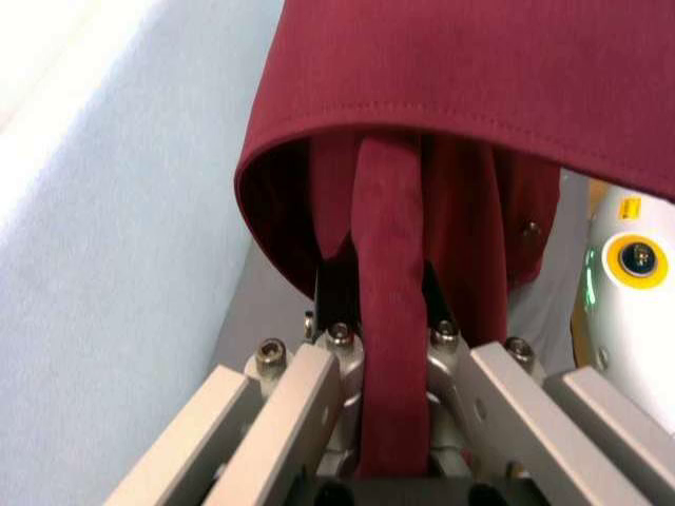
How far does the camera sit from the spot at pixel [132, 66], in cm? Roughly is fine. 53
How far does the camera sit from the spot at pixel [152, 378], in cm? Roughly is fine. 56
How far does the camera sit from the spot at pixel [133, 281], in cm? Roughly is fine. 53
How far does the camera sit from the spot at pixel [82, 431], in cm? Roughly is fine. 47
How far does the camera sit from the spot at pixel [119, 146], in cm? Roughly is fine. 51
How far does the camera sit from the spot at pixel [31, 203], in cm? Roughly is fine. 43
